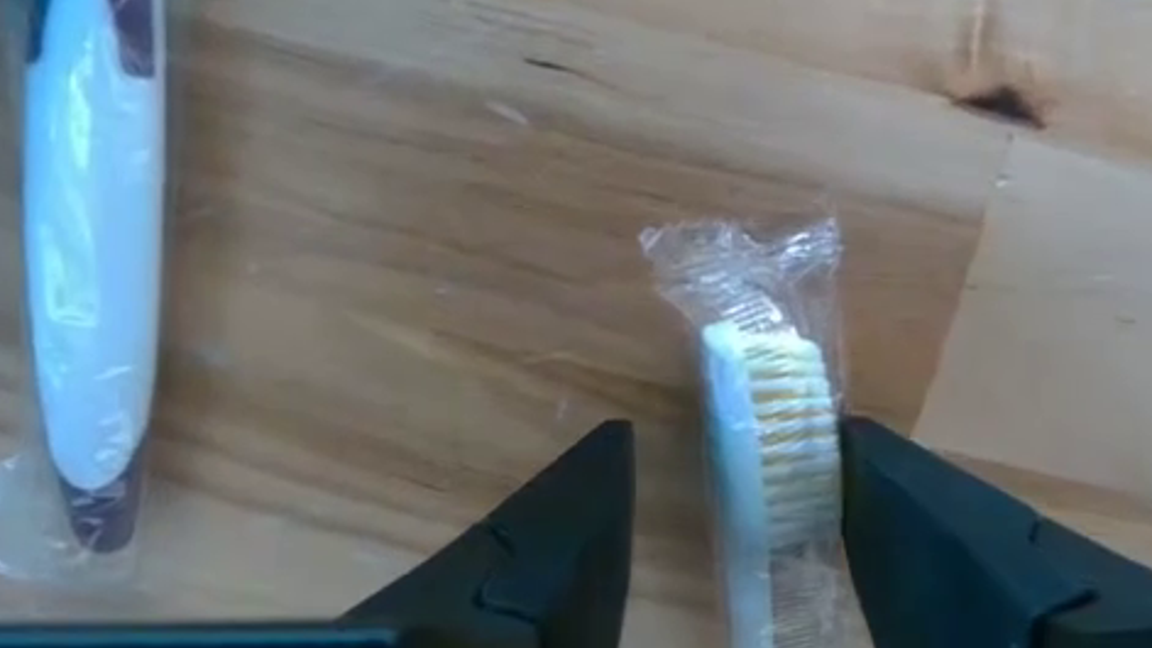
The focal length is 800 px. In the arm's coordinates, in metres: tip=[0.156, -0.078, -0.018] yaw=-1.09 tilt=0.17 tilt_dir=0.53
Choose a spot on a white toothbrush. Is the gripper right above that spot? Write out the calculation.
White toothbrush: at (766, 446)
Where the gripper would land: (748, 446)
Gap right in the image: about 0.002 m
Gap up in the image: about 0.002 m
Image right, in the arm's axes = (cos(yaw), sin(yaw)) = (cos(-1.09), sin(-1.09)) = (0.462, -0.887)
Image up, in the arm's axes = (-sin(yaw), cos(yaw)) = (0.887, 0.462)
Move = gap right * image right + gap up * image up = 0.002 * (0.462, -0.887) + 0.002 * (0.887, 0.462) = (0.003, -0.001) m
Target = tip + move = (0.156, -0.078) + (0.003, -0.001) = (0.159, -0.079) m
Length of the move = sqrt(0.003^2 + (-0.001)^2) = 0.003 m
Lined up (within 0.02 m)? 0.003 < 0.02, so yes
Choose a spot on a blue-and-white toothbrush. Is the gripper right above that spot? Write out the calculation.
Blue-and-white toothbrush: at (89, 238)
Where the gripper would land: (748, 446)
Gap right in the image: about -0.079 m
Gap up in the image: about 0.029 m
Image right, in the arm's axes = (cos(yaw), sin(yaw)) = (cos(-1.09), sin(-1.09)) = (0.462, -0.887)
Image up, in the arm's axes = (-sin(yaw), cos(yaw)) = (0.887, 0.462)
Move = gap right * image right + gap up * image up = -0.079 * (0.462, -0.887) + 0.029 * (0.887, 0.462) = (-0.011, 0.083) m
Target = tip + move = (0.156, -0.078) + (-0.011, 0.083) = (0.145, 0.005) m
Length of the move = sqrt((-0.011)^2 + 0.083^2) = 0.084 m
Lined up (within 0.02 m)? 0.084 >= 0.02, so no
